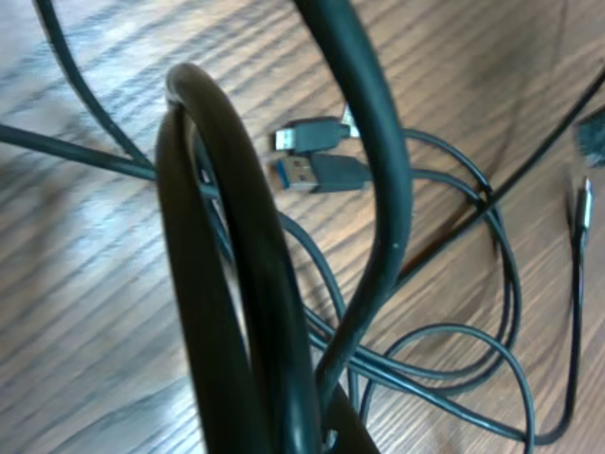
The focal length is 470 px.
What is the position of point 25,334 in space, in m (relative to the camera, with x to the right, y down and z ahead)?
(-0.081, 0.031, 0.137)

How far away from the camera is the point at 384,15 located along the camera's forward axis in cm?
19.7

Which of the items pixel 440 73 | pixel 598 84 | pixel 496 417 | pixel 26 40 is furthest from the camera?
pixel 598 84

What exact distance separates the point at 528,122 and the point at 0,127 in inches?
9.47

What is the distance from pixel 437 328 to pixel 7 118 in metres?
0.189

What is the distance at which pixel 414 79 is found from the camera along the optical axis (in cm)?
20.7

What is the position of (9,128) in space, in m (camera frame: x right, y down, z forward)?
(-0.082, -0.028, 0.131)

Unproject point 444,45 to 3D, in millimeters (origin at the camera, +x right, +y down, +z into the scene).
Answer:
(67, -85, 215)

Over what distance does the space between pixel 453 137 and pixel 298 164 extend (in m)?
0.089

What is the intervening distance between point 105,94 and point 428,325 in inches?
6.58

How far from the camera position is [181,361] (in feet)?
0.527

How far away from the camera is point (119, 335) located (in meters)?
0.150

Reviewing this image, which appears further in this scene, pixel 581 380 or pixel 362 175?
pixel 581 380

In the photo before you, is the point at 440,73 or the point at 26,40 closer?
the point at 26,40

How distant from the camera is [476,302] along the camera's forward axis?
0.776 ft

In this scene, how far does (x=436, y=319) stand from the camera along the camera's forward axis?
0.730 ft

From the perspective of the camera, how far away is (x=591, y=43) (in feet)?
0.911

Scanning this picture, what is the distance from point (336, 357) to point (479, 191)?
0.171m

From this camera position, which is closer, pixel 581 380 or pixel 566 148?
pixel 566 148

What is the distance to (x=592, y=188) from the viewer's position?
287 millimetres

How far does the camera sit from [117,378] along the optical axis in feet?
0.494

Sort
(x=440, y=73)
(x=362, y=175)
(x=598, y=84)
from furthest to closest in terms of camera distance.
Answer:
(x=598, y=84) > (x=440, y=73) > (x=362, y=175)

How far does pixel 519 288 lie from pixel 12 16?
0.248 meters
